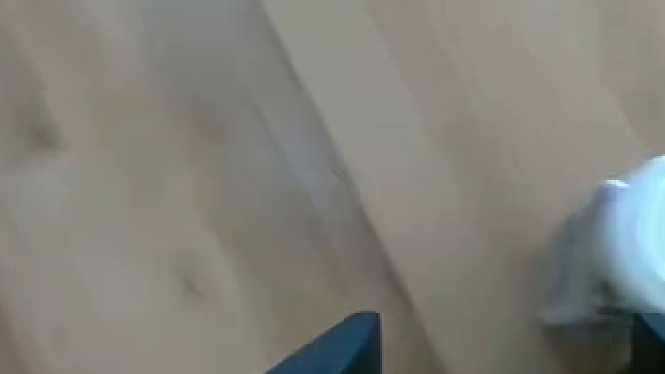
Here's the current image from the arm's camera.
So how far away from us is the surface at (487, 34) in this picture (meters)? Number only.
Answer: 0.291
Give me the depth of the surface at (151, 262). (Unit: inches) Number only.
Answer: 12.8
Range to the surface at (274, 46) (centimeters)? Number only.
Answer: 35.1
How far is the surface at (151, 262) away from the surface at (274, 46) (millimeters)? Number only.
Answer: 126
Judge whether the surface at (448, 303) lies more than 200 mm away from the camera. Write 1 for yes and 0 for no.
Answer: 1
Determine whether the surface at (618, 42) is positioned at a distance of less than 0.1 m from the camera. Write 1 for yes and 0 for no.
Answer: 0
